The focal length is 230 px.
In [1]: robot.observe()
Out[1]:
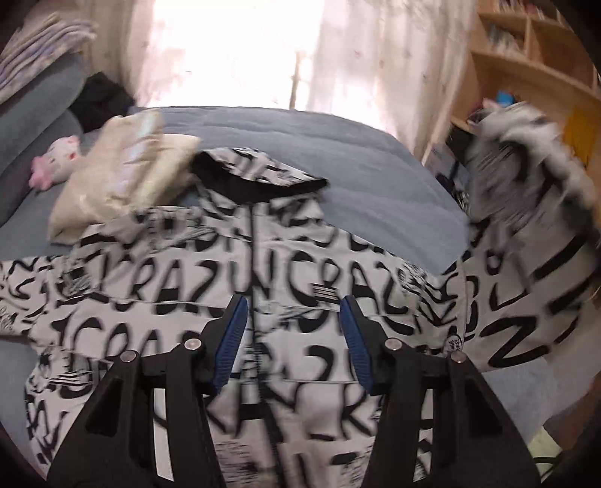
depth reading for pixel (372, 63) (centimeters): 115.8
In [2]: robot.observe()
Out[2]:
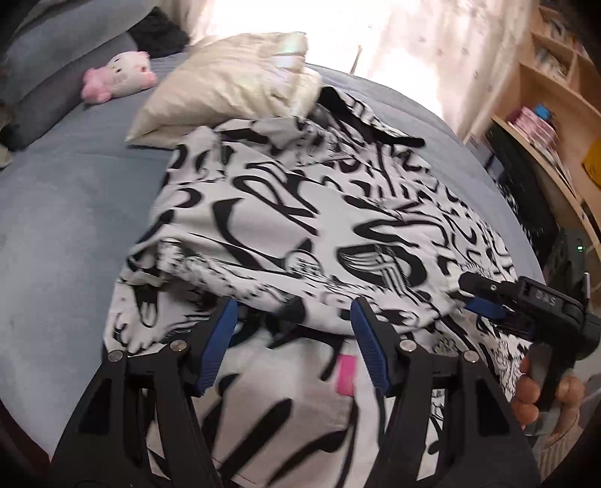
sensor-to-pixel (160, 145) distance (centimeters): 33.9
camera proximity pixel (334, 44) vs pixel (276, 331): pixel (276, 331)
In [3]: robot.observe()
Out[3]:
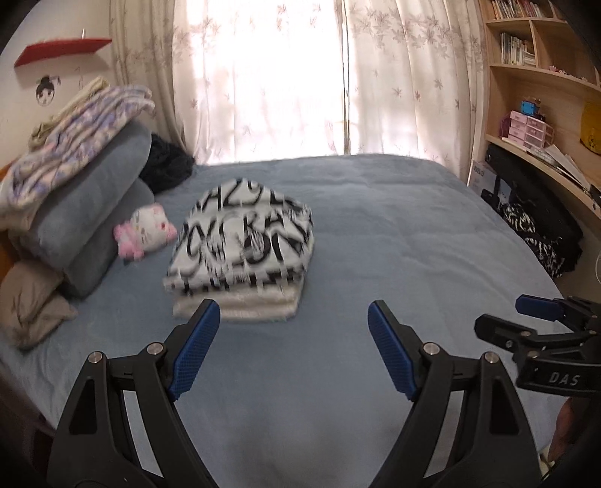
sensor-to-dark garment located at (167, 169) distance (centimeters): 135.9
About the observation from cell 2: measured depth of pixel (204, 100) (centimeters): 30.5
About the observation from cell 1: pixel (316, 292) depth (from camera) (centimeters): 40.8
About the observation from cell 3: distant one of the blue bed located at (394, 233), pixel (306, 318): blue bed located at (394, 233)
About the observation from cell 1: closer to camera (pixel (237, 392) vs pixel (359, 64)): pixel (237, 392)
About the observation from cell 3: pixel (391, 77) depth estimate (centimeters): 123.1
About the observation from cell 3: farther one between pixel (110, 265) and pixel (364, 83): pixel (364, 83)
